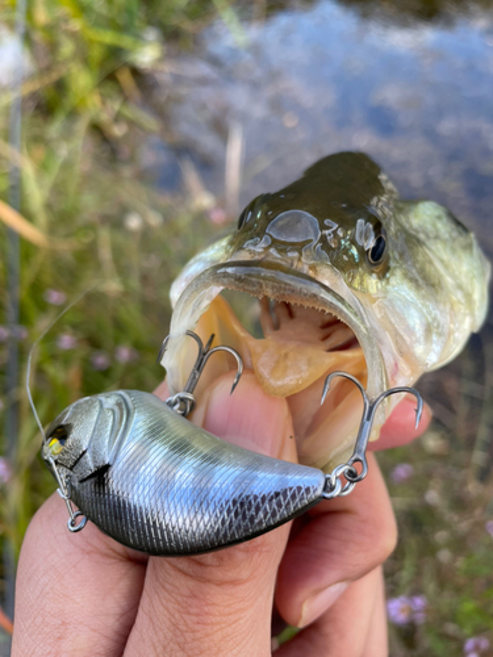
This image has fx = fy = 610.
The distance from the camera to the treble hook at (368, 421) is 120 millimeters.
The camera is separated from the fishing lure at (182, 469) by 111 millimeters.
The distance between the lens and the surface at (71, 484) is 118 millimeters.
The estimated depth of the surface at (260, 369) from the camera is 134 millimeters.
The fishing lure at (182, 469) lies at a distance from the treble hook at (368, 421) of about 38 millimeters.
